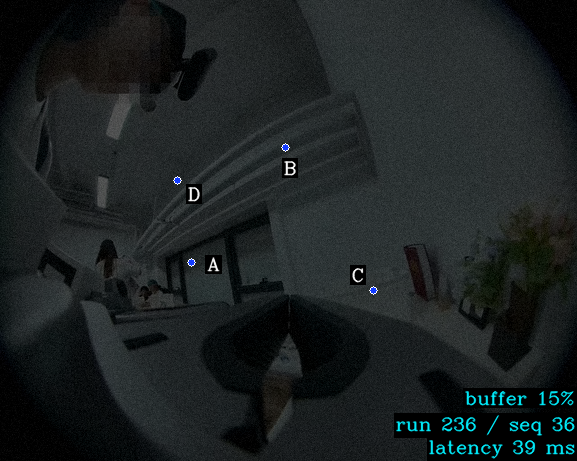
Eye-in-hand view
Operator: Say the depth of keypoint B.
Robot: 3.4 ft.
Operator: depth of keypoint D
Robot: Around 7.2 ft.
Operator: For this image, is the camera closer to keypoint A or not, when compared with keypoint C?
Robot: no
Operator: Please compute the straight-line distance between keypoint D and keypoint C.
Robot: Roughly 10.7 ft.
